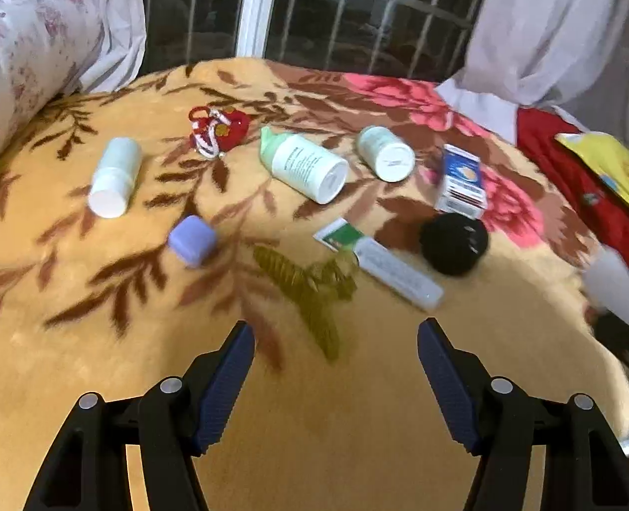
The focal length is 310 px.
Q1. Would the lilac cap @ (192, 241) be more than 30cm from the camera in this shot?
[A] Yes
[B] No
A1. [B] No

Q2. Which is the more distant of the blue-and-white box @ (460, 181) and the green-and-white tube @ (385, 265)?
[A] the green-and-white tube
[B] the blue-and-white box
A2. [B] the blue-and-white box

Q3. Need the camera-distance difference: point (232, 97) minus the red trinket @ (218, 131).
[A] 12.0cm
[B] 22.0cm
A3. [A] 12.0cm

